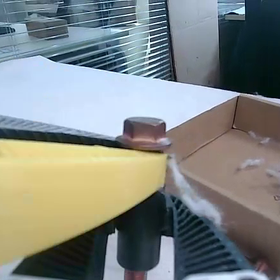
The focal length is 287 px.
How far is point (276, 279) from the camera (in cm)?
18.2
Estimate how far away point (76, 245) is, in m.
0.10
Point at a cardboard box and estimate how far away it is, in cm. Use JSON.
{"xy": [209, 127], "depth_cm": 31.9}
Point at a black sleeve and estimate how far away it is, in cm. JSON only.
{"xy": [140, 239], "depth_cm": 11.9}
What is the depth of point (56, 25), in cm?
103.7
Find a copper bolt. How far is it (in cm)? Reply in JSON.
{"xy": [144, 133], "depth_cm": 11.5}
